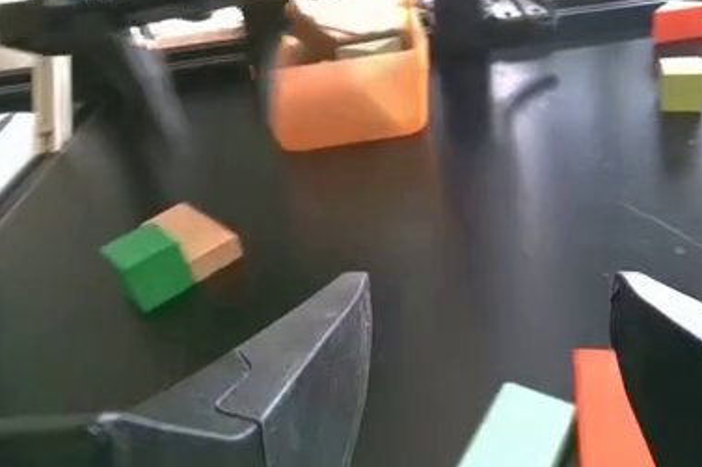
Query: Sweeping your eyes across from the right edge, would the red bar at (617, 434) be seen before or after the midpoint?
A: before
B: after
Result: A: before
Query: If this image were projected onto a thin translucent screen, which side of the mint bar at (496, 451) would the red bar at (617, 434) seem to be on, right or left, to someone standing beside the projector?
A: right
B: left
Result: A: right
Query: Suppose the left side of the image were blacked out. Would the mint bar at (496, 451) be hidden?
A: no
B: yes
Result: A: no
